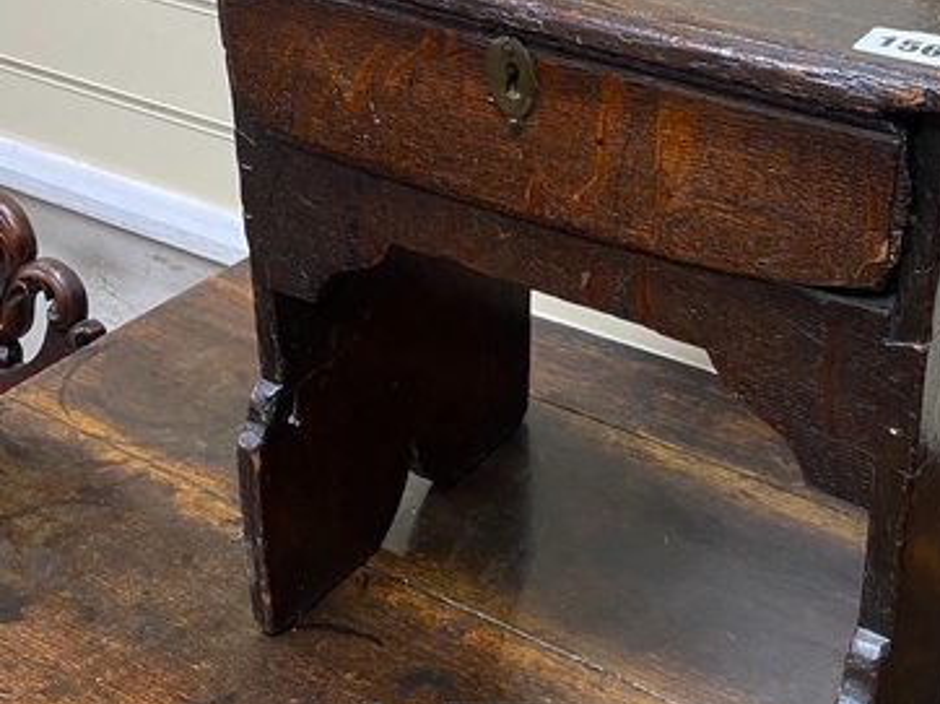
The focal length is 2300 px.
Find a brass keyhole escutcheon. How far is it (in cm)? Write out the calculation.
Position in the image: (512, 81)
Edge pixels: (505, 35), (518, 131)
Size in pixels = sqrt((518 - 505)^2 + (131 - 35)^2) = 97 px
Physical size: about 3.9 cm
Distance = focal length * physical size / size in pixels = 2300 * 3.9 / 97 = 92.5 cm
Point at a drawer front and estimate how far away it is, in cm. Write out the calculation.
Position in the image: (567, 141)
Edge pixels: (229, 42), (899, 235)
Size in pixels = sqrt((899 - 229)^2 + (235 - 42)^2) = 697 px
Physical size: about 28.3 cm
Distance = focal length * physical size / size in pixels = 2300 * 28.3 / 697 = 93.4 cm
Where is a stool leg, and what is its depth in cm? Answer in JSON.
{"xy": [915, 653], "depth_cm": 100.6}
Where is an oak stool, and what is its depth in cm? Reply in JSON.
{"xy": [671, 201], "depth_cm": 92.3}
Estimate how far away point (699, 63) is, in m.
0.884
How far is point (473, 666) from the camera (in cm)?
115.0
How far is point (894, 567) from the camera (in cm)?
94.2
